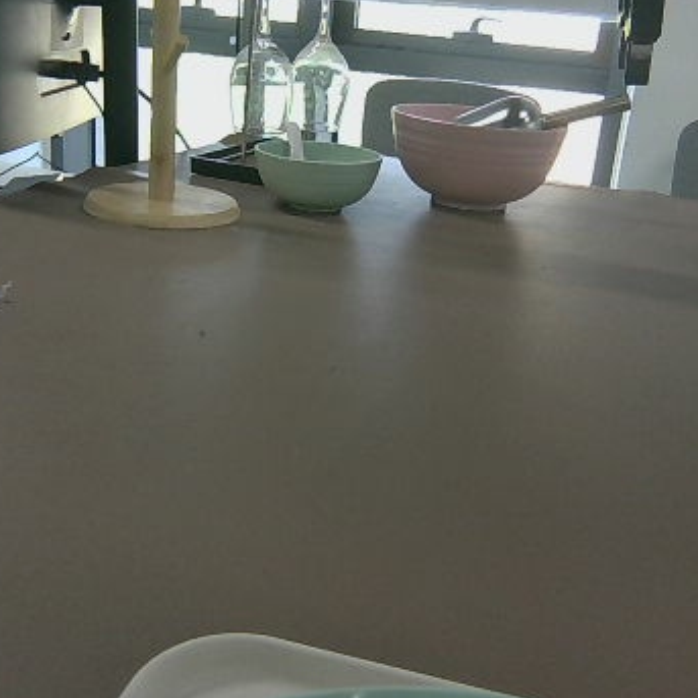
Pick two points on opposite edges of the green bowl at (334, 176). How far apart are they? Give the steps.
Physical size ≈ 11.7 cm
Edges: (259, 173), (373, 181)
Size in the image = √((373 − 259)² + (181 − 173)²) = 114 px
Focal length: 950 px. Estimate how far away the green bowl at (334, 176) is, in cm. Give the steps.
Distance = focal length × physical size / size in the image = 950 × 11.7 / 114 = 97.5 cm
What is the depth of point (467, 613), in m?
0.353
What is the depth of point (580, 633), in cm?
34.8
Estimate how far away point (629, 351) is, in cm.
64.8
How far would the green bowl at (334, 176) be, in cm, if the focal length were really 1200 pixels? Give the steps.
Distance = focal length × physical size / size in the image = 1200 × 11.7 / 114 = 123.2 cm
